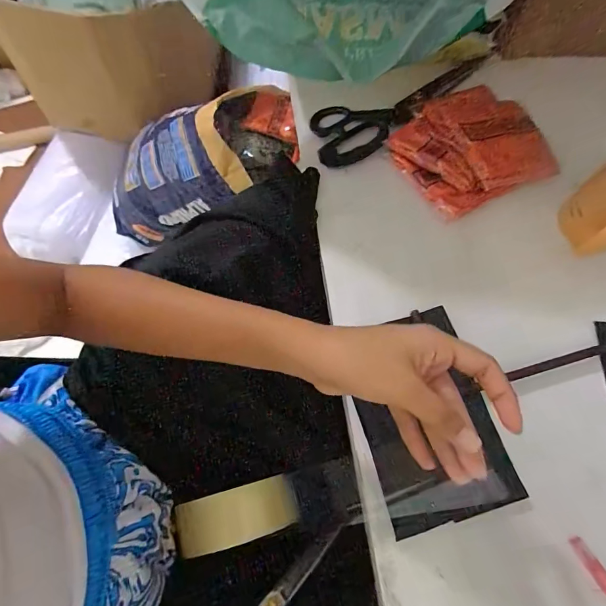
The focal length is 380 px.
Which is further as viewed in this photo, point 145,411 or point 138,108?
point 138,108

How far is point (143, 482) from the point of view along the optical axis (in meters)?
0.353

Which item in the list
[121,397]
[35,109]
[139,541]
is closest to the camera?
[139,541]

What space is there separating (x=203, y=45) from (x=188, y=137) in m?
0.350

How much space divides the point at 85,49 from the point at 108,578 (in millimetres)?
1224

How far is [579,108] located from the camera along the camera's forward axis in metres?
0.597

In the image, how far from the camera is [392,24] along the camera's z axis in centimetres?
45.3

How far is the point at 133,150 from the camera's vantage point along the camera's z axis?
3.298 feet

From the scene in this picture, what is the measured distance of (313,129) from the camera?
0.484m

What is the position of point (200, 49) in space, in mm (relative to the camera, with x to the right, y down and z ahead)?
(-272, -675, 1019)

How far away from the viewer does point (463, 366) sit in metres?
0.243

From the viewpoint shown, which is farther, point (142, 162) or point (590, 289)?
point (142, 162)

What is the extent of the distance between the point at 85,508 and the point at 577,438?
45.4 centimetres

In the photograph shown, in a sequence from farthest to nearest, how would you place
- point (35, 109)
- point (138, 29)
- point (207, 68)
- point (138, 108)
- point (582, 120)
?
point (35, 109) > point (138, 108) > point (207, 68) > point (138, 29) > point (582, 120)

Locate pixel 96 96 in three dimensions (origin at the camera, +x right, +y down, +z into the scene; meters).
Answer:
(-0.642, -0.640, 1.187)

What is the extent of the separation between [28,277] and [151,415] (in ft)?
0.689

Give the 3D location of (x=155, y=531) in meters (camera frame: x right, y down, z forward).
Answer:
(-0.135, 0.209, 0.350)

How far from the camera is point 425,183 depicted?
454 millimetres

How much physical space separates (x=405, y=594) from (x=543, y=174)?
0.452 m

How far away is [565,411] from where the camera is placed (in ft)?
1.257

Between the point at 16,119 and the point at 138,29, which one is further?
the point at 16,119

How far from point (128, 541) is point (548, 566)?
36.4 centimetres

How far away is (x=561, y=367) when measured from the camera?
0.390 m
